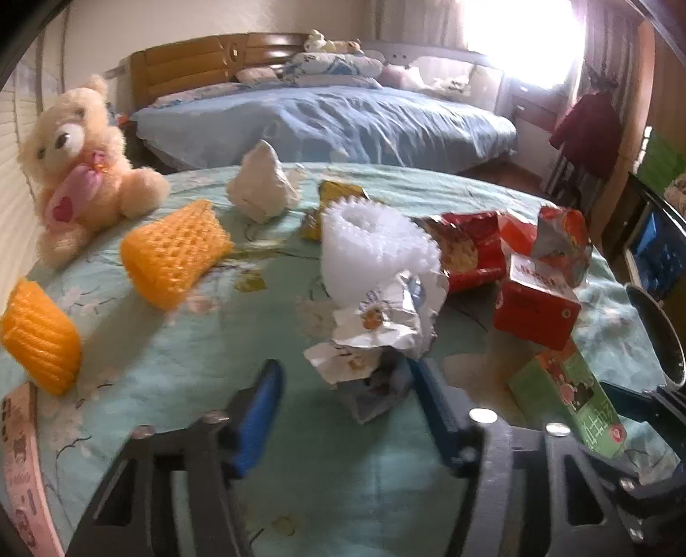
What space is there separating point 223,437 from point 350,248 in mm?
103

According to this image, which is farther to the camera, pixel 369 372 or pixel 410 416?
pixel 410 416

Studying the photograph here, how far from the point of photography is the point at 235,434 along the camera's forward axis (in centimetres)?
6.3

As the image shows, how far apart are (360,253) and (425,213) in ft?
0.55

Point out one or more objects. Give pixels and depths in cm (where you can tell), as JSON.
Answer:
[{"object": "crumpled silver wrapper", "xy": [380, 327], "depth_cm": 9.4}, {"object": "round bench", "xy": [177, 345], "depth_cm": 14.6}, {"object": "blue-covered bed", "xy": [326, 120], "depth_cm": 43.3}, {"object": "bright window", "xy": [521, 32]}]

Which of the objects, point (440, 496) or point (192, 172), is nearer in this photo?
point (440, 496)

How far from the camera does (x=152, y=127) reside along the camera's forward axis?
3.101ft

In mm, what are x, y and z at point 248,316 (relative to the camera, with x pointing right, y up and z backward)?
(-61, -24, -166)

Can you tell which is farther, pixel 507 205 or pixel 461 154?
pixel 461 154

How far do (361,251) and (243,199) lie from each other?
0.488ft

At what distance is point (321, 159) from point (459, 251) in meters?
0.31

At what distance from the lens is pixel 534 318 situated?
0.397 feet

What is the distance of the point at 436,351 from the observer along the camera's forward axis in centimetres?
15.4

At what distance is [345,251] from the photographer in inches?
5.42

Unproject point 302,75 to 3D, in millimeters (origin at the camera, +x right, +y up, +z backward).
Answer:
(-262, 1299, -1359)

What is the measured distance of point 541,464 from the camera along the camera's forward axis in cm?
4.5

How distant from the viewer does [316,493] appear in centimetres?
9.5

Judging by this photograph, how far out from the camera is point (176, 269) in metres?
0.15
